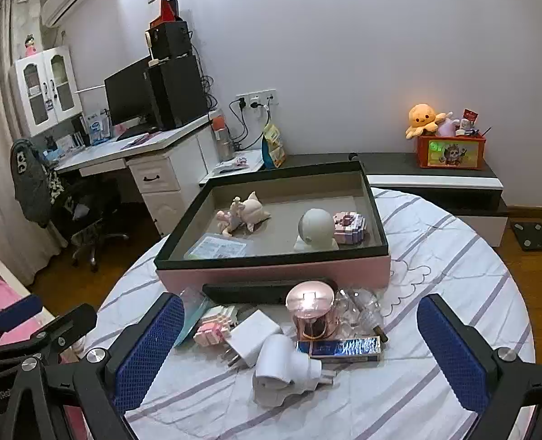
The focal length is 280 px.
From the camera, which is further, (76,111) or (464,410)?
(76,111)

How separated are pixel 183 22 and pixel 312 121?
0.928 meters

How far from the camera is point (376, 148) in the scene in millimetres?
1377

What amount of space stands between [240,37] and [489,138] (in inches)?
56.78

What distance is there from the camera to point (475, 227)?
1010 mm

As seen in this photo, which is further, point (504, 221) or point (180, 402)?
point (504, 221)

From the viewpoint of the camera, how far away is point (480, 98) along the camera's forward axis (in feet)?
3.308

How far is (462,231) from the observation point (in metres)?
0.325

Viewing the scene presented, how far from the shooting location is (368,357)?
219 millimetres

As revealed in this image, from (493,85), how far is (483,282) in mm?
1328

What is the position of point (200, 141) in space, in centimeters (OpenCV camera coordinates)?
(-38.2, -41.1, 141.7)

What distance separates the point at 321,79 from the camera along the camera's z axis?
1278 mm

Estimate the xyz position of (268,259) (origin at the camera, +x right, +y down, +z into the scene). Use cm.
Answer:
(-0.2, 4.2, 29.3)

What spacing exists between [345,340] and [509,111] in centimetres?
151.2

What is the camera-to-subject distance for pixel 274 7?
3.693ft

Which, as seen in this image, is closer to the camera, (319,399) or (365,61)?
(319,399)

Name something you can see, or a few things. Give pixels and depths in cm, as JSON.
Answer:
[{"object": "shell figurine", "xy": [245, 215], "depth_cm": 42.8}, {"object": "pink block toy", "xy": [350, 227], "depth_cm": 35.5}, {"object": "blue packet", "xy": [345, 348], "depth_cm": 22.8}, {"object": "rose-gold jar", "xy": [311, 310], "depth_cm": 23.5}]

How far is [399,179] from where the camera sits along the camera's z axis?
1.088 metres
